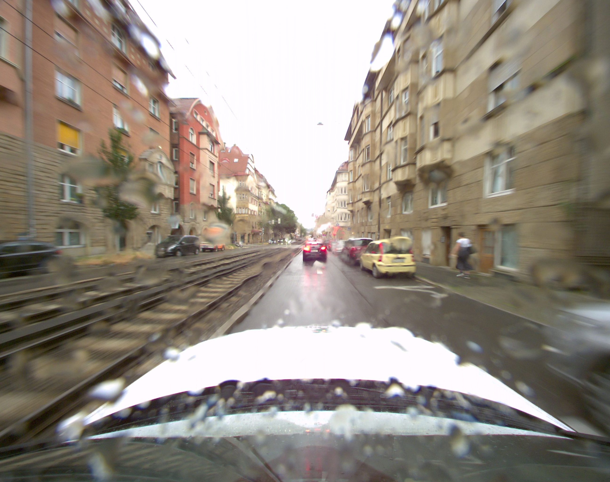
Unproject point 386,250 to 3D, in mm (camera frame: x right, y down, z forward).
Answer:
(3717, 534, 11030)

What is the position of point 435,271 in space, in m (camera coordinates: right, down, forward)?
(5.55, 1.40, 10.00)

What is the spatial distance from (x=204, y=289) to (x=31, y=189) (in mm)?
14393

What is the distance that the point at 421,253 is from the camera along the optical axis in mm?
14206

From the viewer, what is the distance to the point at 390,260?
8.85 m

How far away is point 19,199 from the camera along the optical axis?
41.3ft

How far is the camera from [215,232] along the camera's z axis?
128ft

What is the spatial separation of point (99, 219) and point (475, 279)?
78.8 feet

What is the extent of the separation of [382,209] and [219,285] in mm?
17810

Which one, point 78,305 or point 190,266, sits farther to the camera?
point 190,266

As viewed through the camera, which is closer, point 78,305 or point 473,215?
point 78,305

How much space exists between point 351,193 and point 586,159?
32406 millimetres

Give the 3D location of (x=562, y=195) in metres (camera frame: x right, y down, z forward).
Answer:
(6.92, -1.18, 6.24)

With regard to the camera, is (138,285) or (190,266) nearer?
(138,285)

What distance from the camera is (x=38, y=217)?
13.5 meters

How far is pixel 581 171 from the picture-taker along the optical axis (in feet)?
20.2

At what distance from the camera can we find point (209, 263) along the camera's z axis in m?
15.2

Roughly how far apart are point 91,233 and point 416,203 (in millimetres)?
23120

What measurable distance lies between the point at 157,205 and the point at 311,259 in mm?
19116

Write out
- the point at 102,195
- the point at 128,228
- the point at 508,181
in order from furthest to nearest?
the point at 128,228, the point at 102,195, the point at 508,181

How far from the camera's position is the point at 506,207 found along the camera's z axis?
803cm

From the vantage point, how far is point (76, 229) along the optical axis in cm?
1617

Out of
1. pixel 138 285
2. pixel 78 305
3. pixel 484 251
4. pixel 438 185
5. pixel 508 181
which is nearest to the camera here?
pixel 78 305
